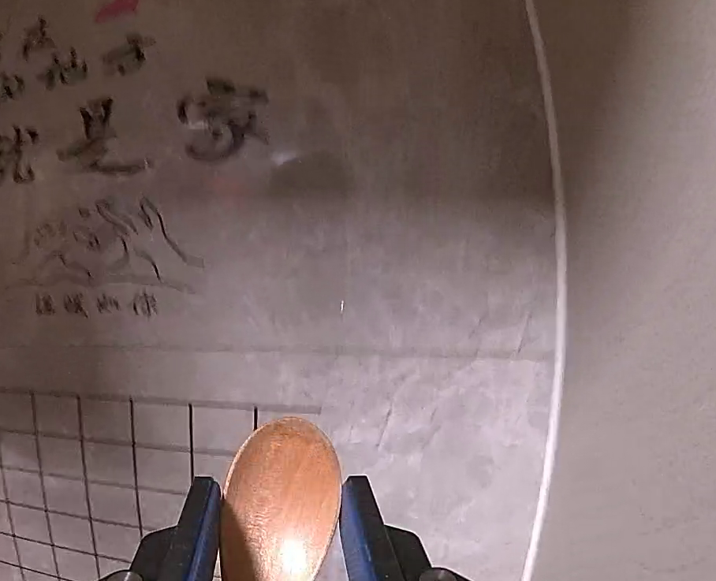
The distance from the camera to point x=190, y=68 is 280 millimetres.
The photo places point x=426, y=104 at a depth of 280 millimetres.
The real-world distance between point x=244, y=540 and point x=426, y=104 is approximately 259 millimetres.
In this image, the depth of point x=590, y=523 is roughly 210 millimetres.
